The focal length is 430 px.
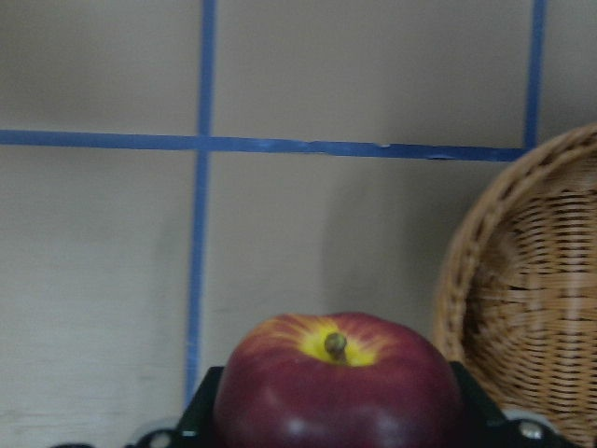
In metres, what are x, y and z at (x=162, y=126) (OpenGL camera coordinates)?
(-0.094, 0.066, -0.295)

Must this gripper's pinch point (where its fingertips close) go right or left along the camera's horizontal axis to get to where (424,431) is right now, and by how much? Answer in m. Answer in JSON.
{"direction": "right", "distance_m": 0.022}

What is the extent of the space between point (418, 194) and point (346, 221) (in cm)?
5.5

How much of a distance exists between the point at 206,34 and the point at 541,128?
24.4 centimetres

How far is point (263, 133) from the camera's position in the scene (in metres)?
0.300

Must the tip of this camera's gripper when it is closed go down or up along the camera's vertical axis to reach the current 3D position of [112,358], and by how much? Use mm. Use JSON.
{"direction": "down", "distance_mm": 37}

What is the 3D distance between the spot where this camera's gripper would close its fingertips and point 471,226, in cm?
13.4

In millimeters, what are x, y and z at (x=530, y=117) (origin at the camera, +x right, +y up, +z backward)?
(164, 76, -310)

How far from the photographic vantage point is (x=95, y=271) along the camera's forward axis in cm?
29.9

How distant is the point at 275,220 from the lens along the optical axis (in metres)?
0.304

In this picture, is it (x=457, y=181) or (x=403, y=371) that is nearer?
(x=403, y=371)

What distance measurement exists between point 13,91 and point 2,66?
1.8cm

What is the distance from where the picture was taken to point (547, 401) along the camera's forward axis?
0.311 m

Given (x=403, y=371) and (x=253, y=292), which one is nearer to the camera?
(x=403, y=371)

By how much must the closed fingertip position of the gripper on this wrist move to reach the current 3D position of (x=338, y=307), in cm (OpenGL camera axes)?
(1.5, -0.2, -15.0)

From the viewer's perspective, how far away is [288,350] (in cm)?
13.9

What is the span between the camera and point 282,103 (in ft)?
0.982

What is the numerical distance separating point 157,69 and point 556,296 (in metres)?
0.323

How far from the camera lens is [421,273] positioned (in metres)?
0.312

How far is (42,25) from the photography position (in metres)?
0.287

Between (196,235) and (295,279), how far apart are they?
76mm

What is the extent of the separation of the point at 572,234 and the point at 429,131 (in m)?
0.127

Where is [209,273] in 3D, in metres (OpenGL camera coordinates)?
(-0.064, -0.034, -0.303)

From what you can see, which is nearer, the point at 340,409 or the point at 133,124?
the point at 340,409

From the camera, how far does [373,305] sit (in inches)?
12.27
